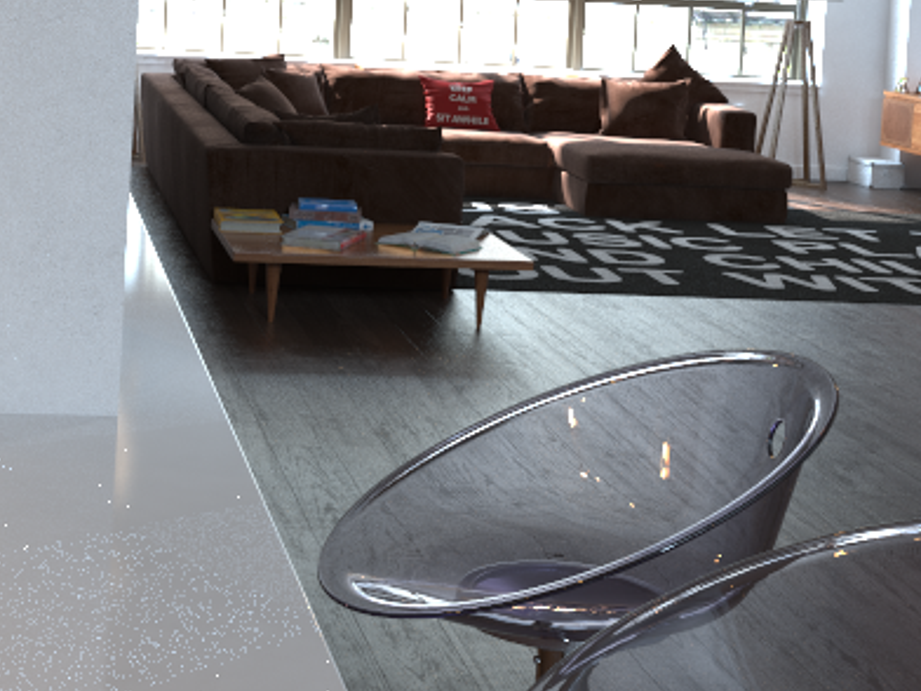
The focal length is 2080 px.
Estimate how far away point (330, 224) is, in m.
8.168
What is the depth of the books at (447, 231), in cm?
819.6
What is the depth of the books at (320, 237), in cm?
777.9
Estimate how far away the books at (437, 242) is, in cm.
783.3
